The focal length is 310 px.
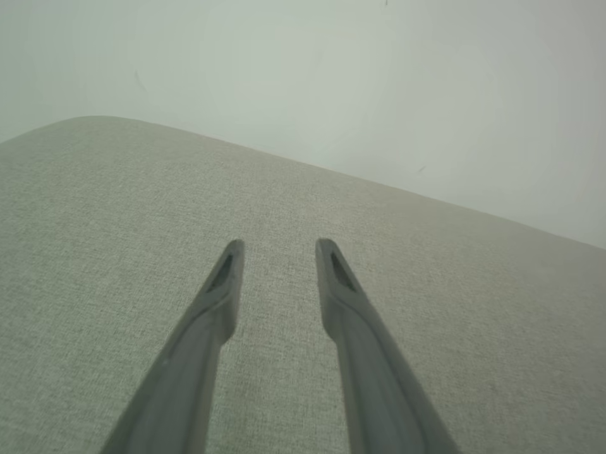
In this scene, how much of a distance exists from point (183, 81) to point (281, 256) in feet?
1.586

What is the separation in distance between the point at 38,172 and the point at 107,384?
238mm

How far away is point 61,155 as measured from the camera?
0.304 meters

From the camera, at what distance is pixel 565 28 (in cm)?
53.5

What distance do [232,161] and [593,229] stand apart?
82.6 centimetres

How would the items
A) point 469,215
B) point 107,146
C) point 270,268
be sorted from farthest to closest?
point 469,215 → point 107,146 → point 270,268

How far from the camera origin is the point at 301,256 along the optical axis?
261 mm

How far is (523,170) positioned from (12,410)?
0.823 metres

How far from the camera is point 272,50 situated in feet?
1.803

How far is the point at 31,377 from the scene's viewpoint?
0.450 feet

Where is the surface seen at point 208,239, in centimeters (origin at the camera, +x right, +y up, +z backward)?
(-7.8, -1.0, -24.6)

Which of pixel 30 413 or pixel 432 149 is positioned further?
pixel 432 149

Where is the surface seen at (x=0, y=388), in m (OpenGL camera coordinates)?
(-0.151, -0.081, -0.130)

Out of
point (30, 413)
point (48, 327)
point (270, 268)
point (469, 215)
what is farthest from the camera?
point (469, 215)

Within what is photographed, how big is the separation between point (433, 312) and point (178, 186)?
26.0 centimetres

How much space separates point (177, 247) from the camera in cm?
23.0

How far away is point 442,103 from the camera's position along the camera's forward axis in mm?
597

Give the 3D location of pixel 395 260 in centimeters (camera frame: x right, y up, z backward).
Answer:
(8.7, -3.1, -29.3)

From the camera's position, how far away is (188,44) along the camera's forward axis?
0.539m

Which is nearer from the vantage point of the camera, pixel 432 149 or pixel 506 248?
pixel 506 248

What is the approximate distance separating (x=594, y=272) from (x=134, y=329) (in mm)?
548

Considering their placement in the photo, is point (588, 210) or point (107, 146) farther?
point (588, 210)

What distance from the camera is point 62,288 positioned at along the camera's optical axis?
17.8 centimetres
